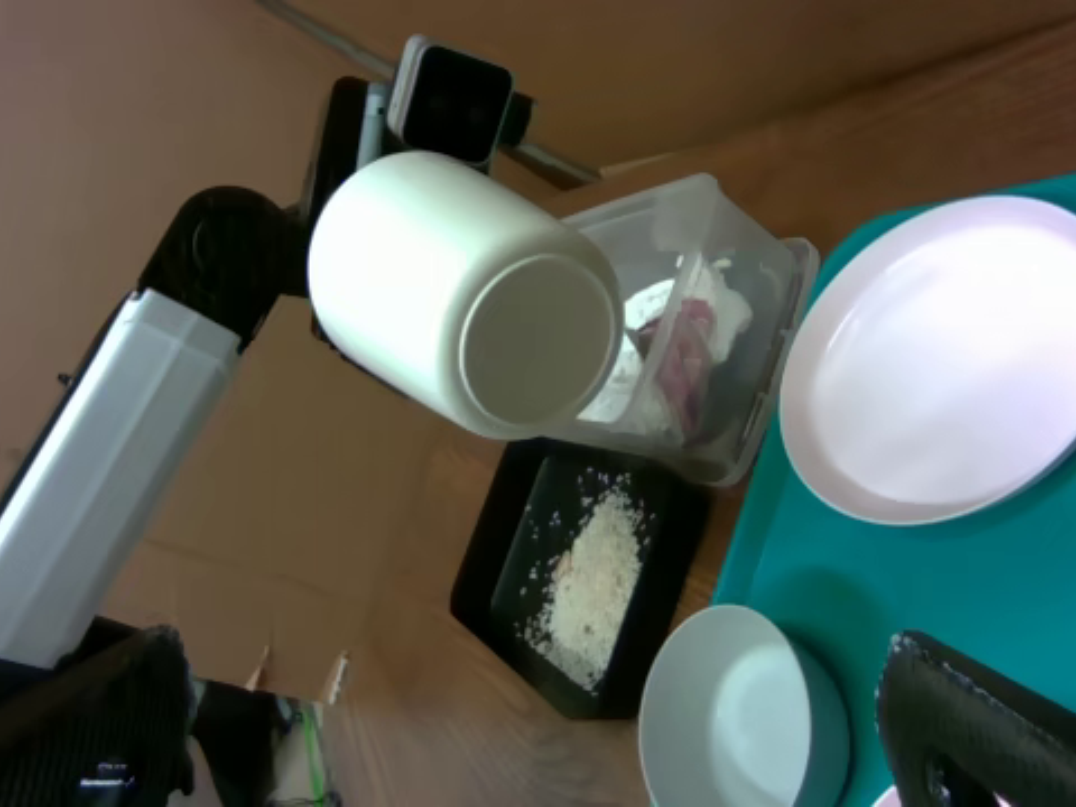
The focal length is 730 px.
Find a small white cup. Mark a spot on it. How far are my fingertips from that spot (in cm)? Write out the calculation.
Where the fingertips would meet: pixel (530, 667), depth ≈ 9.5 cm
Small white cup: pixel (460, 283), depth ≈ 17.1 cm
Ahead = object depth − fingertip depth = 17.1 − 9.5 = 7.6 cm
Right of the fingertips ≈ -1.6 cm
Down from the fingertips ≈ -6.2 cm
Straight-line distance = √(ahead² + right² + down²) = √(7.6² + (-1.6)² + (-6.2)²) = 9.9 cm
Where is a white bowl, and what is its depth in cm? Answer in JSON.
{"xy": [745, 713], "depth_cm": 41.0}
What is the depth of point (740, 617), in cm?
39.6
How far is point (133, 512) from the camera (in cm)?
34.6
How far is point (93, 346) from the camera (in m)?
0.349
